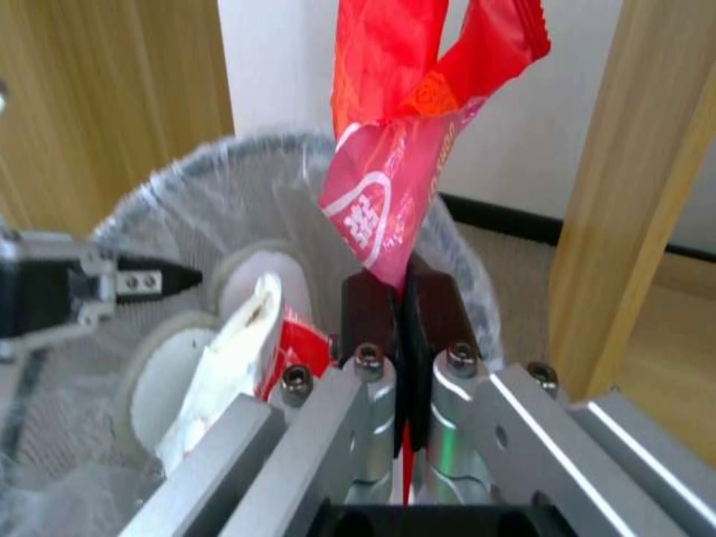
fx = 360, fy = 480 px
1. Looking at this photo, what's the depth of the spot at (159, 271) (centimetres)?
Approx. 20.0 cm
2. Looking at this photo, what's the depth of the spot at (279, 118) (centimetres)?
Approx. 100.7 cm
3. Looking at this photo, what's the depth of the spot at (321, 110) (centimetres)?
Approx. 94.9 cm
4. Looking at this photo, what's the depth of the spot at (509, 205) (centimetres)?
Approx. 86.2 cm
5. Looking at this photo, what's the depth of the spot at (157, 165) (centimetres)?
Approx. 58.0 cm
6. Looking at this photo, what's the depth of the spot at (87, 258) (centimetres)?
Approx. 17.4 cm
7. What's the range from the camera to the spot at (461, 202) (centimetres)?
Approx. 89.9 cm
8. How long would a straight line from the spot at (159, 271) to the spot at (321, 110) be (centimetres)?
Approx. 81.2 cm
